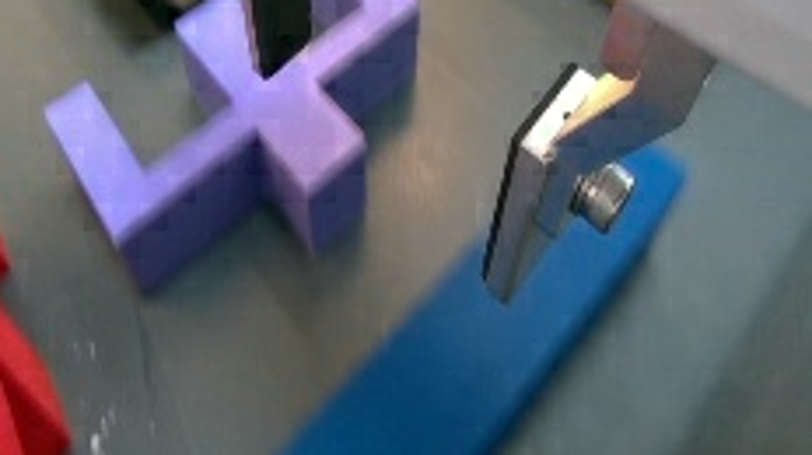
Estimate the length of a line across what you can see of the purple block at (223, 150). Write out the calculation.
Physical size ~ 15.2 cm
Opposite edges: (105, 227), (417, 25)
Apparent size = sqrt((417 - 105)**2 + (227 - 25)**2) = 372 px
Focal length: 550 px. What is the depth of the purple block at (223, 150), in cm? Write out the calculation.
Depth = focal length * physical size / apparent size = 550 * 15.2 / 372 = 22.5 cm
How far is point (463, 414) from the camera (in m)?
0.157
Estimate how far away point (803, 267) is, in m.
0.207
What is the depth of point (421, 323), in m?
0.170
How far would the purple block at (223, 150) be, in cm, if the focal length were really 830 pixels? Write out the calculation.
Depth = focal length * physical size / apparent size = 830 * 15.2 / 372 = 33.9 cm
